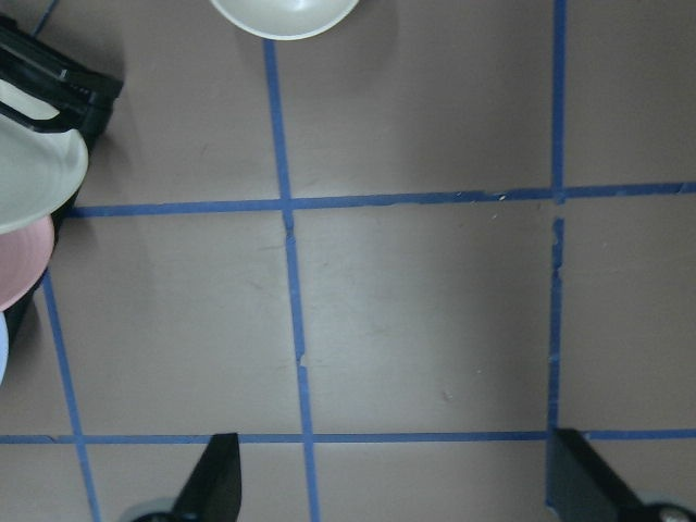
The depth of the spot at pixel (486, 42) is 41.3 centimetres.
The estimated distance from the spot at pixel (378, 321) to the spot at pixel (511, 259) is 13.3 centimetres.
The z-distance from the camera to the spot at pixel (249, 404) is 50.4 centimetres.
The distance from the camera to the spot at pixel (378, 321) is 47.5 centimetres.
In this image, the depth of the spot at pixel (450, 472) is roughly 50.8 centimetres.
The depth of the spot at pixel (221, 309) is 48.2 centimetres.
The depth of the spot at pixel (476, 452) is 50.1 centimetres.
